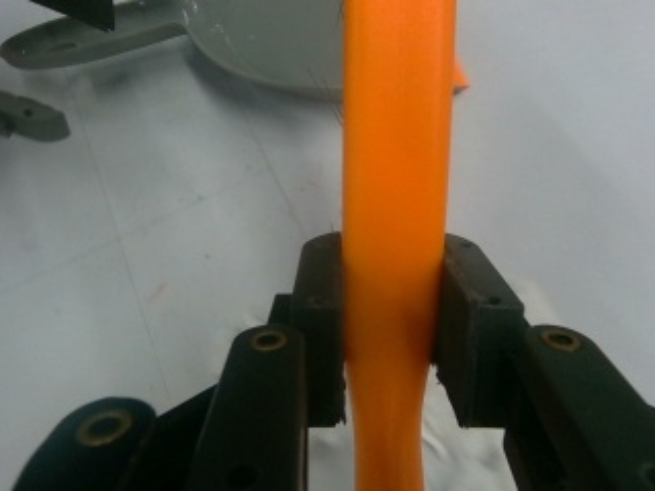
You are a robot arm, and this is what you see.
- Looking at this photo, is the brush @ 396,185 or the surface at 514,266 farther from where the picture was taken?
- It would be the surface at 514,266.
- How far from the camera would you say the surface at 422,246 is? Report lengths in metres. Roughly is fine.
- About 0.09 m from the camera.
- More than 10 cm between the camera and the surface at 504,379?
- No
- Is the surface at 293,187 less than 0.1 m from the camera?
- No
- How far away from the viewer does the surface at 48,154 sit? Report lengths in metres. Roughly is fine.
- Around 0.27 m.
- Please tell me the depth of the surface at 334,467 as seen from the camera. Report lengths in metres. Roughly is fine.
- Somewhere near 0.19 m.
